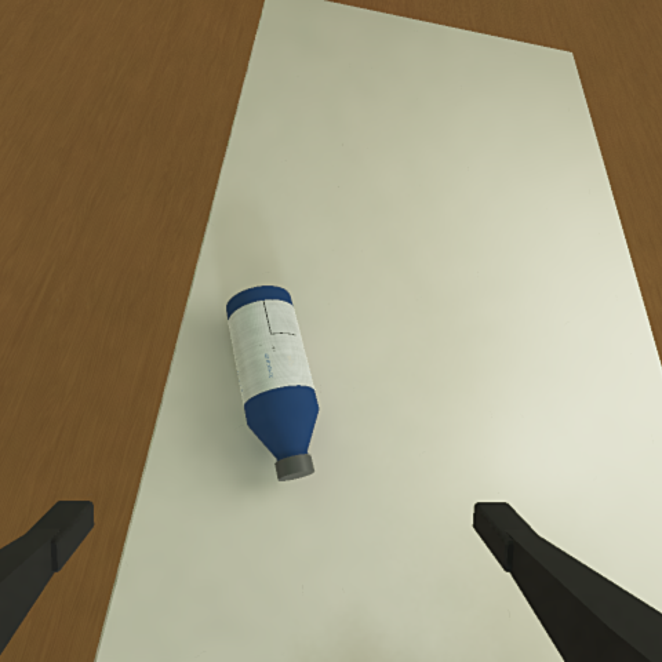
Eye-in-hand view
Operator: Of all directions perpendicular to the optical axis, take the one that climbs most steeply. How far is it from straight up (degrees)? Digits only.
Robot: 60
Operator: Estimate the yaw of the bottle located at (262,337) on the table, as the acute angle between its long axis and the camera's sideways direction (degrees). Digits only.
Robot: 75
